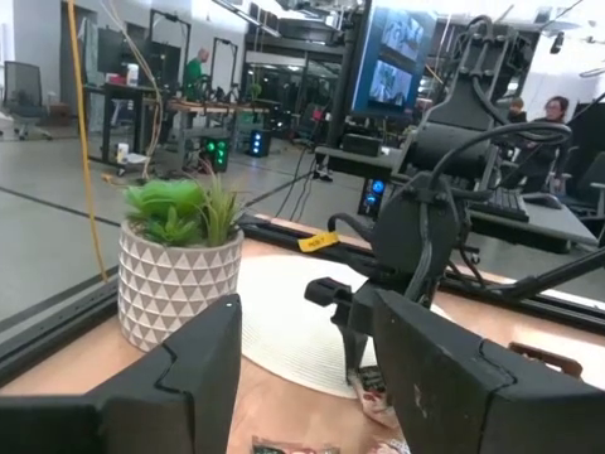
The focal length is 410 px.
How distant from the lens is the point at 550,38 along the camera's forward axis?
4669 mm

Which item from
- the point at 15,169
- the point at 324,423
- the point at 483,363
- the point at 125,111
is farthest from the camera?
the point at 125,111

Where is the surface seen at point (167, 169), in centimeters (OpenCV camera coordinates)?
(-154.2, -65.0, 452.7)

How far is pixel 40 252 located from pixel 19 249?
13.9 centimetres

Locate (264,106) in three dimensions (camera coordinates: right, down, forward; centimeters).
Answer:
(-50.0, -153.1, 520.0)

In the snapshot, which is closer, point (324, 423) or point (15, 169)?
point (324, 423)

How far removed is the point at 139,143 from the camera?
15.206 feet

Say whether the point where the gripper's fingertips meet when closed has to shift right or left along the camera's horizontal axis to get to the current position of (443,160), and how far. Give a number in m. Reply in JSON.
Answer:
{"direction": "right", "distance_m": 0.115}

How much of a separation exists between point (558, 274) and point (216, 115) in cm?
476.0

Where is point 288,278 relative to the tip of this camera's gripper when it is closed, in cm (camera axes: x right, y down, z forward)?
(-2.5, 6.2, 55.2)

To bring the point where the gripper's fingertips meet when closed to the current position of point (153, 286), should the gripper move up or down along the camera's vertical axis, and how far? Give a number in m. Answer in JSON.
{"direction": "down", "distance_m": 0.036}

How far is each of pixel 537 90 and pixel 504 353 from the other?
5.640m

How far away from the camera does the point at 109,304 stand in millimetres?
462

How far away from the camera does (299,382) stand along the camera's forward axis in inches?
16.67

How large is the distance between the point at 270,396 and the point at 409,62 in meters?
1.365

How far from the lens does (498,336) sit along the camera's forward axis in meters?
0.623

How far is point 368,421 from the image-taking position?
15.46 inches

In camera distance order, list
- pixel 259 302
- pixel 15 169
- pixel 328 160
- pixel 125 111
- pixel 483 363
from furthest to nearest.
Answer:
1. pixel 125 111
2. pixel 15 169
3. pixel 328 160
4. pixel 259 302
5. pixel 483 363

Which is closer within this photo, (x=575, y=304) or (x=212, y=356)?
(x=212, y=356)

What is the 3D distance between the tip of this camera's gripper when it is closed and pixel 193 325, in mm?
36

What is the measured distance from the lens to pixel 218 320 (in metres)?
0.084

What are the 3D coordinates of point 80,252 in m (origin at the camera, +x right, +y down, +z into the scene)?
(-1.388, 0.161, 2.425)

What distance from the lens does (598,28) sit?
179.38 inches

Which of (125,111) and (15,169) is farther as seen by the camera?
(125,111)

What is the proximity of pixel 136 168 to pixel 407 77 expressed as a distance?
143.38 inches

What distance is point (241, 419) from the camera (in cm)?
36.1

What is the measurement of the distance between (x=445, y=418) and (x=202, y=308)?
1.143 feet
